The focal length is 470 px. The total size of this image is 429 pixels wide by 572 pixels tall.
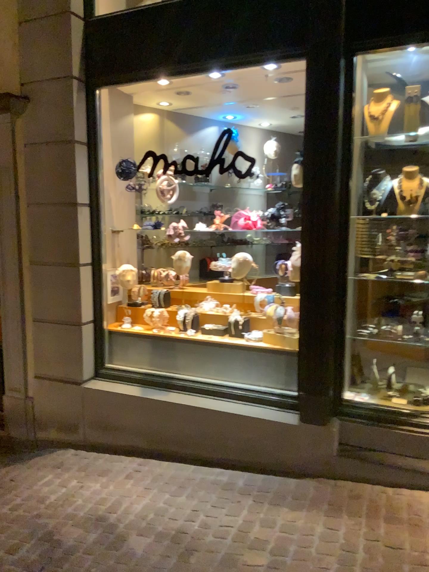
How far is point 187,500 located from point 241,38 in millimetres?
3016

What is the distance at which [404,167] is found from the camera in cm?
310

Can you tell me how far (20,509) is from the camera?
295 cm

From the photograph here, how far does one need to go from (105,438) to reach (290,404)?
155 cm

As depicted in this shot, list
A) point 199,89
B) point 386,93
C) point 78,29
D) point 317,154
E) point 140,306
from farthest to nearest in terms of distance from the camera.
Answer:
point 140,306
point 199,89
point 78,29
point 386,93
point 317,154

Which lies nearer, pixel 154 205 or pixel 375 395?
pixel 375 395

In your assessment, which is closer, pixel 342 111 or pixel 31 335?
pixel 342 111

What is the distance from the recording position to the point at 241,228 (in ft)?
12.5

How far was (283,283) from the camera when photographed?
3.82 m

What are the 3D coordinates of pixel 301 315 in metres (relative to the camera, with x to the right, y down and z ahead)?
(0.57, 0.23, 3.08)

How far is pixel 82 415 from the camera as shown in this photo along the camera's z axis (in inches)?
154

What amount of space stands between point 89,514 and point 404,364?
2399 mm

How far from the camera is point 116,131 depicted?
421 centimetres

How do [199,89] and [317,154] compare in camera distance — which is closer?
[317,154]

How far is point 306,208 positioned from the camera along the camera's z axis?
3.00 metres

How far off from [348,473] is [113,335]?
7.08ft

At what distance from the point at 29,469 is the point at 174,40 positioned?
3.30m

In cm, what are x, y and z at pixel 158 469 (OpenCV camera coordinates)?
(-39, 134, 334)

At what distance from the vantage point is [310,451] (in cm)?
311

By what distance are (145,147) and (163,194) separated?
0.89m

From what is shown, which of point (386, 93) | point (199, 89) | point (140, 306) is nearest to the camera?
point (386, 93)

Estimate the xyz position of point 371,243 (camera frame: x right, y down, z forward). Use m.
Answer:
(1.10, -0.25, 3.32)

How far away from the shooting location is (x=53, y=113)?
3707 mm
